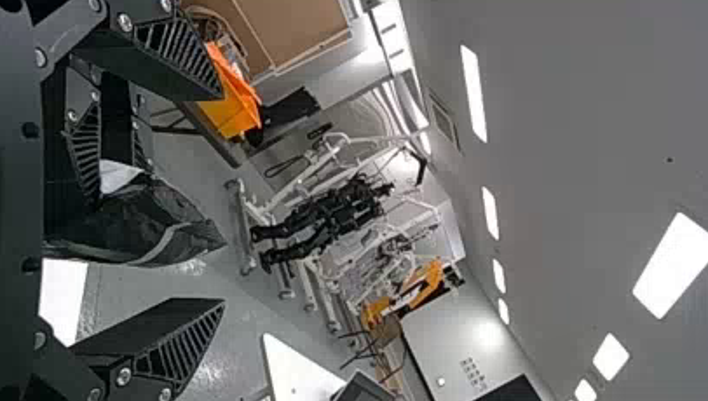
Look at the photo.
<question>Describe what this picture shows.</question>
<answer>A tilted view of a bright indoor workspace shows black gripper fingers around a dark, shiny bag-like item, with white wheeled frames, a black robot-like figure and orange items behind, and bright ceiling lights to the right.</answer>
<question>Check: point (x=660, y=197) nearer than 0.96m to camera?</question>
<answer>No</answer>
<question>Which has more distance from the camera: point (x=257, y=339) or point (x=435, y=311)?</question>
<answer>Point (x=435, y=311)</answer>
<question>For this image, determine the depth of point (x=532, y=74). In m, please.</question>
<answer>2.96m</answer>
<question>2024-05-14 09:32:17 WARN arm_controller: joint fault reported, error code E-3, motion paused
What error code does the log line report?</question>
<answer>E-3</answer>
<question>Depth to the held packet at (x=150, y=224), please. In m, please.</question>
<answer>0.18m</answer>
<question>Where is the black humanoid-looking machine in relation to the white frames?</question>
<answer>It is hanging in or right beside one of the white frames.</answer>
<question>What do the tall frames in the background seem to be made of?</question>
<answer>They seem to be made of white-painted metal.</answer>
